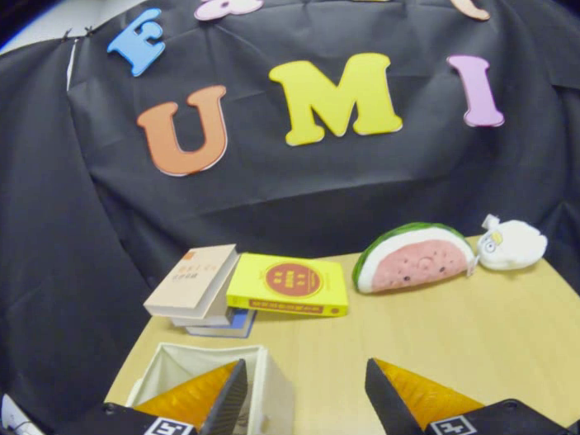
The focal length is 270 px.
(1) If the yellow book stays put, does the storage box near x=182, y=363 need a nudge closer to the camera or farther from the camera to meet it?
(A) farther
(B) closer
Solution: (A)
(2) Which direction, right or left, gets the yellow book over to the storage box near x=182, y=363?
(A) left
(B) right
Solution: (A)
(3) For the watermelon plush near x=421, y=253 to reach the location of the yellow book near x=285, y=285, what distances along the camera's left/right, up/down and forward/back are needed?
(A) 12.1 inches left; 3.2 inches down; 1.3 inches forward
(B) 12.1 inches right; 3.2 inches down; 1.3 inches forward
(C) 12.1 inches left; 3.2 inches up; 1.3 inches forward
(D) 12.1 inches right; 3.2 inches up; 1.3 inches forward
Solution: (A)
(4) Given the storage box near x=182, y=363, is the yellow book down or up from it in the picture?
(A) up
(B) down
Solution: (A)
